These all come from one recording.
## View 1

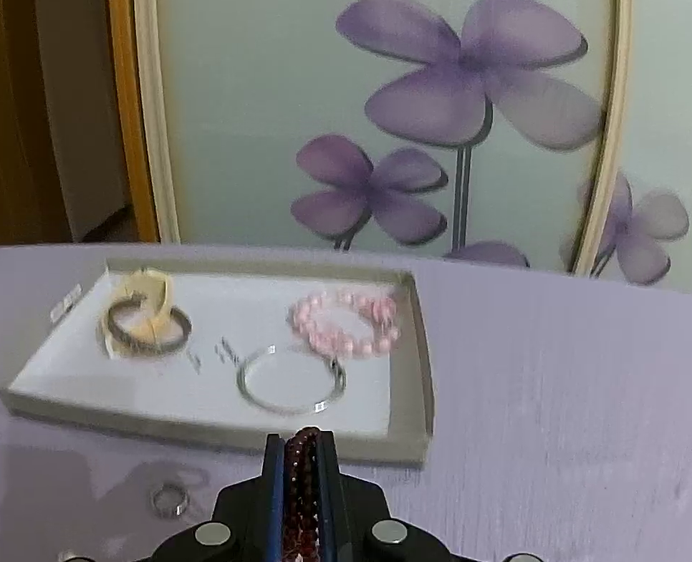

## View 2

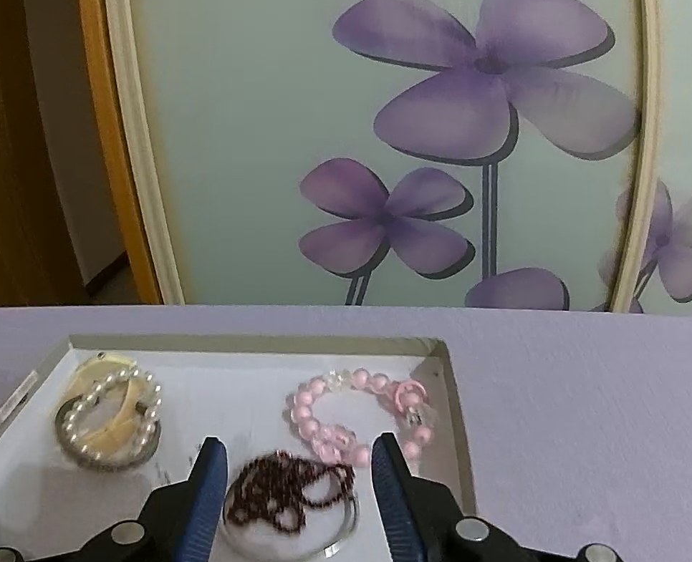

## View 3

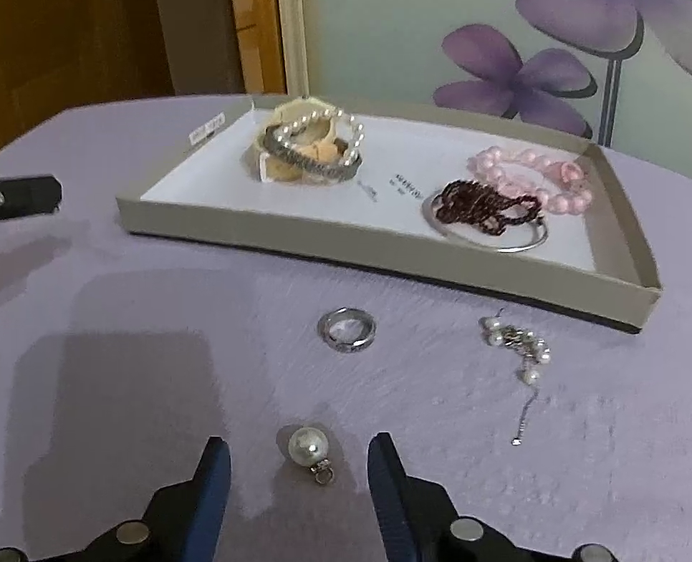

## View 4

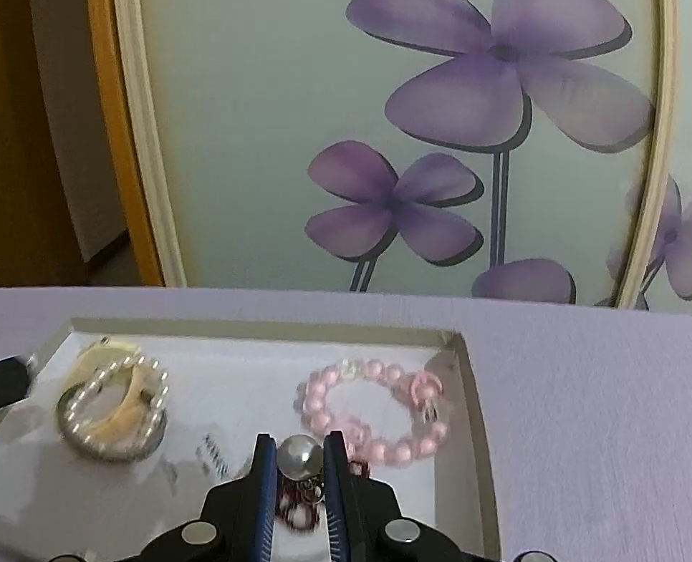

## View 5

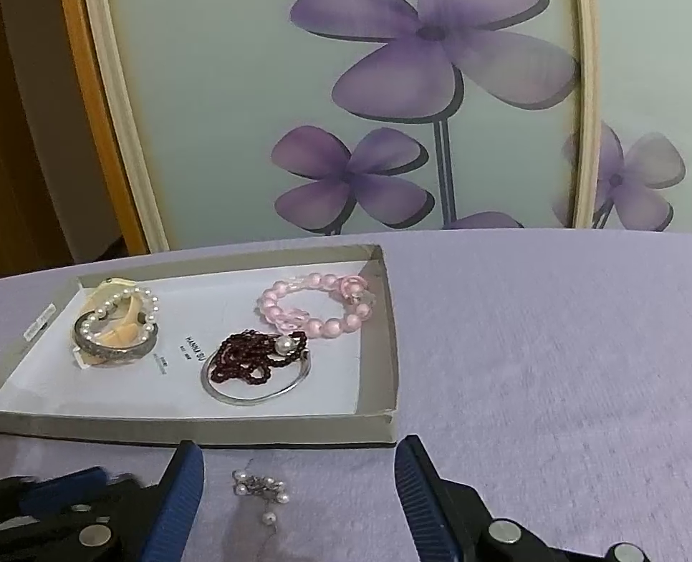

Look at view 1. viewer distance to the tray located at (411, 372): 30.1cm.
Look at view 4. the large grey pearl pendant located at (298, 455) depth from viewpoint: 11.5cm.
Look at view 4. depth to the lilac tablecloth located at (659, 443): 21.8cm.
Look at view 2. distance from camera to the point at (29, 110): 137.8cm.
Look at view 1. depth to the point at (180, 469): 22.5cm.
